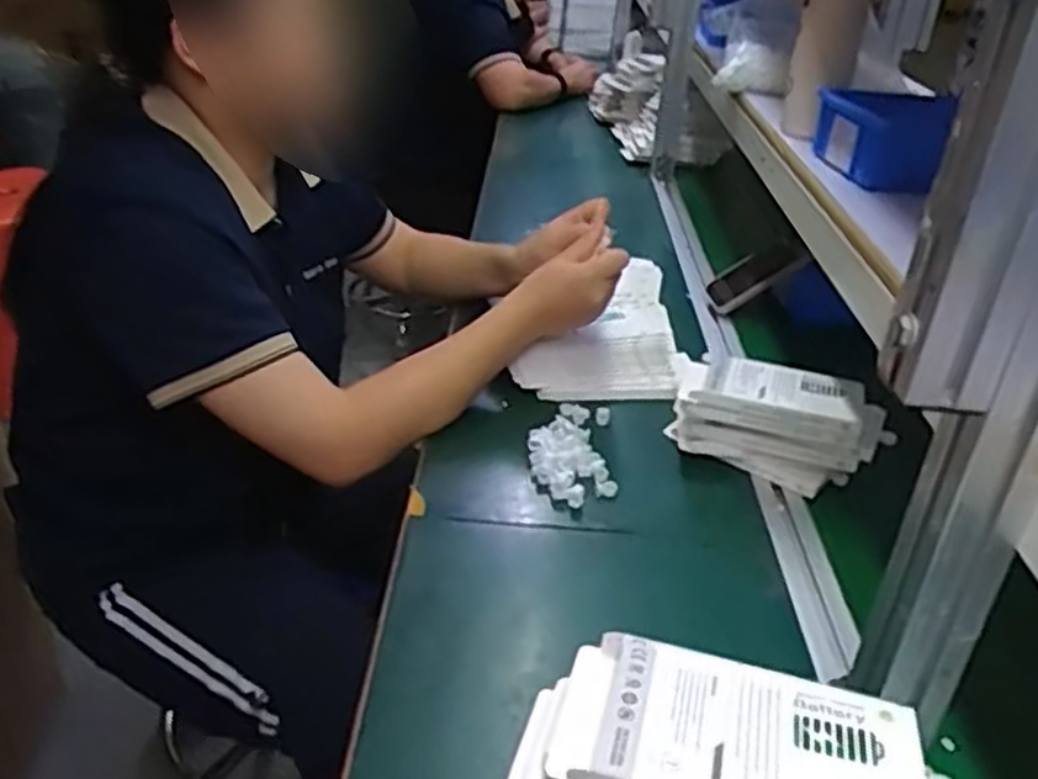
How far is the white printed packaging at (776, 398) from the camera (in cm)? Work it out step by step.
Edge pixels: (689, 390), (859, 425)
Real size ≈ 15.2 cm
Size in the image = √((859 − 689)² + (425 − 390)²) = 174 px
Focal length ≈ 890 px
Distance from the camera = focal length × real size / size in the image = 890 × 15.2 / 174 = 77.7 cm
